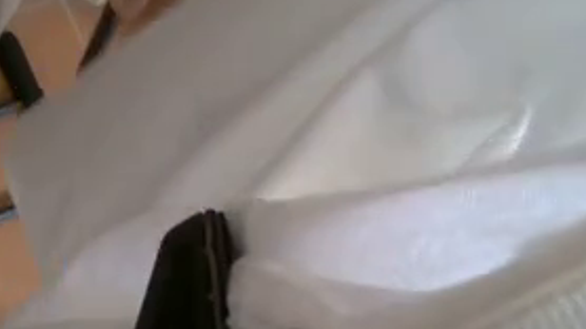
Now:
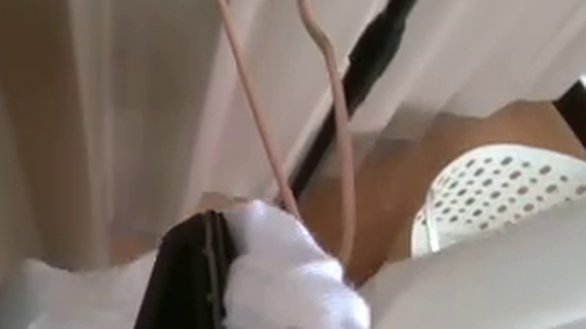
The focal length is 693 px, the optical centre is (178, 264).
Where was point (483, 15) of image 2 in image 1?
out of view
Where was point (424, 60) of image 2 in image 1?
out of view
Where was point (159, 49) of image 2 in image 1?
out of view
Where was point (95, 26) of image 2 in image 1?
out of view
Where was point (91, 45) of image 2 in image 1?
out of view
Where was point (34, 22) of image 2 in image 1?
out of view
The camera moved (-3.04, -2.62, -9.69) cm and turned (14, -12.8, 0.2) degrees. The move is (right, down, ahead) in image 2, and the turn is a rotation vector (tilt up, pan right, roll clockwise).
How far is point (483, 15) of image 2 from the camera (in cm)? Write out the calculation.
Same point in image 1: out of view, so can't triangulate
Depth by eye ≈ 112.9 cm
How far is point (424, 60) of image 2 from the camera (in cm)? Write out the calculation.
Same point in image 1: out of view, so can't triangulate
Depth by eye ≈ 109.7 cm
